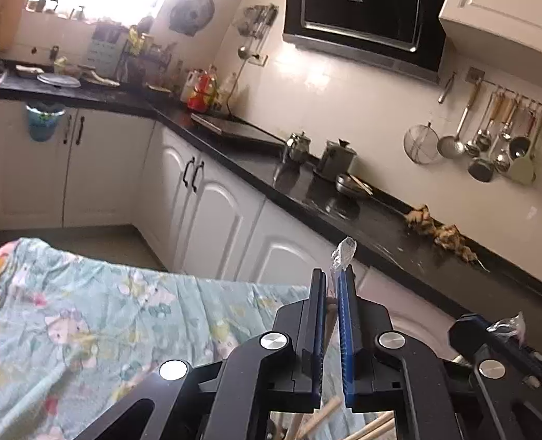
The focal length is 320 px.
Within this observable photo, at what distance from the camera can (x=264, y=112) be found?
1.715 m

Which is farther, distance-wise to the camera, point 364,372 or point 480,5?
point 480,5

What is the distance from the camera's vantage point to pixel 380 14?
1065 mm

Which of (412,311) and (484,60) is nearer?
(412,311)

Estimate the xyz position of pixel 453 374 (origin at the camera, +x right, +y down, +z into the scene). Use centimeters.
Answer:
(4.5, 4.1, 6.5)

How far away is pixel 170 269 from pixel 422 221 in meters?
1.107

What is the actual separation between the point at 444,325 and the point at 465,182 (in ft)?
2.193

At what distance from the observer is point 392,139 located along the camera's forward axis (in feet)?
4.085

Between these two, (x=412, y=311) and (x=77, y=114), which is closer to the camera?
(x=412, y=311)

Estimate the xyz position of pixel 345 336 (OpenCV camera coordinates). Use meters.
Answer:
(0.019, 0.032, 0.081)

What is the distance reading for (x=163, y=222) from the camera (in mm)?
1435

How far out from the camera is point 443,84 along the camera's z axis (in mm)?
1078

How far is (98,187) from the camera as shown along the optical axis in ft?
4.570

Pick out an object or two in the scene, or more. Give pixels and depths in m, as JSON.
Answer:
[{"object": "cloth-covered table", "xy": [83, 341], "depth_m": 0.419}]

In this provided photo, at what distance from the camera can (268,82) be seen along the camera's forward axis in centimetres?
170.0

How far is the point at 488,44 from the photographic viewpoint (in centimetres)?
77.8

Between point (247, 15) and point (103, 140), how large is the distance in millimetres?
1245

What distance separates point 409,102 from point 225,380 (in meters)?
1.363
